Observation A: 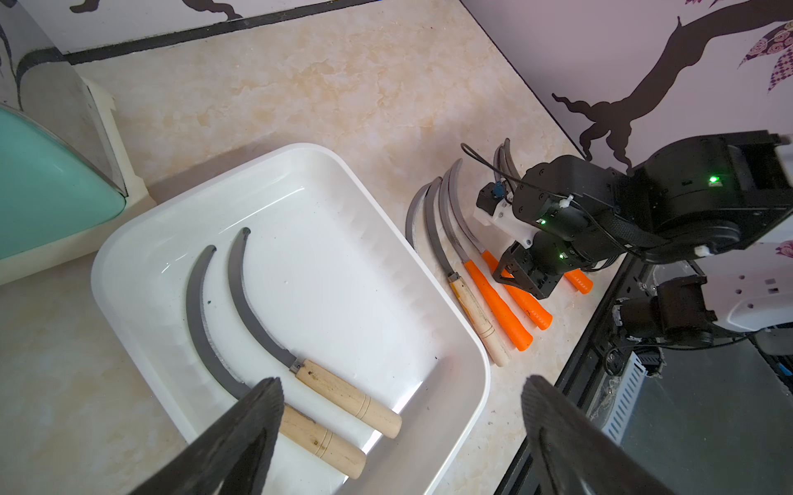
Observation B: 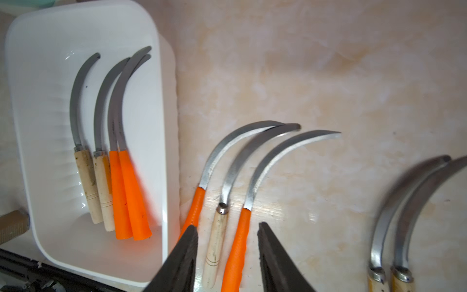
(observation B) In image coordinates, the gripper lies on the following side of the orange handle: right.
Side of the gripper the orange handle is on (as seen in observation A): right
